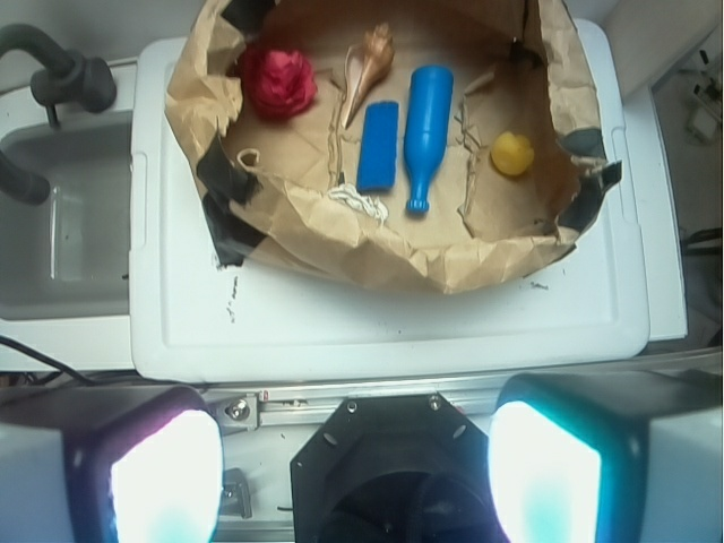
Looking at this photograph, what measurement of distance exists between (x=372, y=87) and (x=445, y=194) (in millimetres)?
107

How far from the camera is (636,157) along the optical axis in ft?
0.949

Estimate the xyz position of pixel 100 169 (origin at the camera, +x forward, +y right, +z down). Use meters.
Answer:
(0.317, -0.216, -0.095)

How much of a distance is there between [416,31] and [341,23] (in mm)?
63

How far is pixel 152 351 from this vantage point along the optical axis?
0.920ft

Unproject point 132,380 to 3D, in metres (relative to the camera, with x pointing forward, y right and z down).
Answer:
(0.288, -0.168, 0.082)

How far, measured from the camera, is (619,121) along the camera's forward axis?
290 millimetres

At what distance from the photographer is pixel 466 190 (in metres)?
0.289

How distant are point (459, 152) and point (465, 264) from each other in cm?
14.4

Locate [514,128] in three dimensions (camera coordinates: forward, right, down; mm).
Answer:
(289, 135, -118)

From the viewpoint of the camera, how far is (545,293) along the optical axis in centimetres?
27.4

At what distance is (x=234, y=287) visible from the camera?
285 mm

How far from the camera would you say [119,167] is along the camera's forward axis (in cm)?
31.5

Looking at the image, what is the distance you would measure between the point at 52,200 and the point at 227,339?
0.706ft

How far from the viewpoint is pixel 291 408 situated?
27.8 centimetres

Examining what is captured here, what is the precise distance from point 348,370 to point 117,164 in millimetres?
265

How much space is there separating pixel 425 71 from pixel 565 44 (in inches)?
4.24

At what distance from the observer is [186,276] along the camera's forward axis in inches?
11.34
